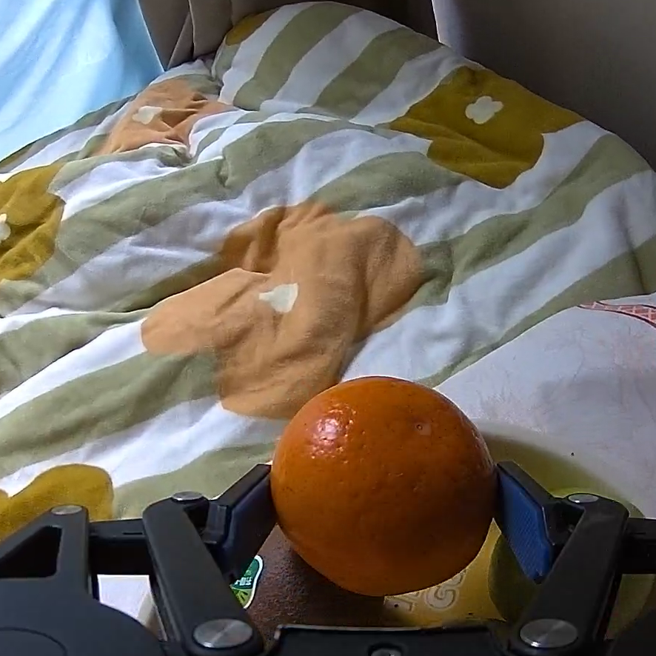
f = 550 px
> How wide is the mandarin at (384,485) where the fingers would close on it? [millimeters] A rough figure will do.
55 mm.
